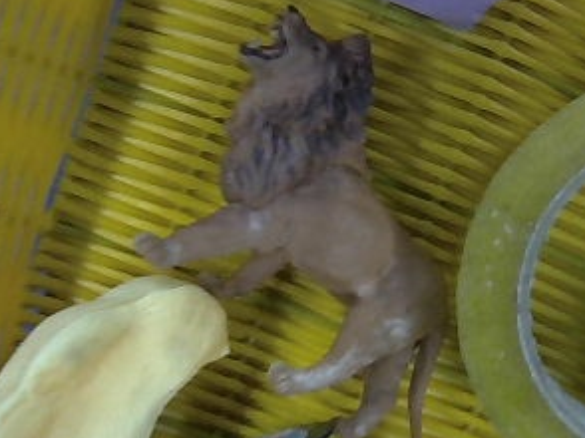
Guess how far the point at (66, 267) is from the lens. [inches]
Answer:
10.9 inches
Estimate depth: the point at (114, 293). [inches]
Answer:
9.8 inches
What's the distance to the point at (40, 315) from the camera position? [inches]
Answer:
10.9 inches
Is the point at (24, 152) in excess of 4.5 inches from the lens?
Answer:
yep
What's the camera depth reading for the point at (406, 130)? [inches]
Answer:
10.7 inches
